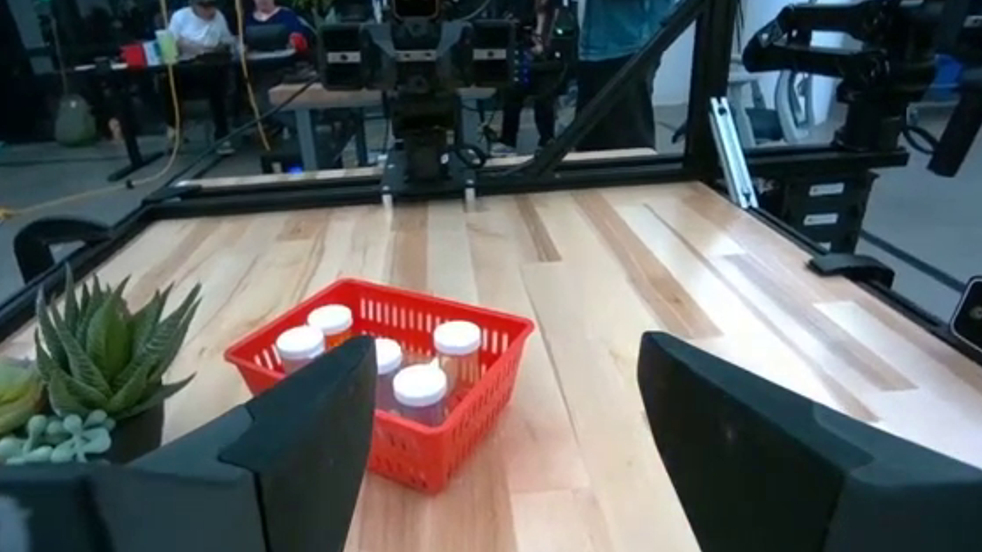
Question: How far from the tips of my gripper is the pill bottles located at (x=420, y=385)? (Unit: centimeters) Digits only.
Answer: 18

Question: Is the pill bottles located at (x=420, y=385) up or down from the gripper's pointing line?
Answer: down

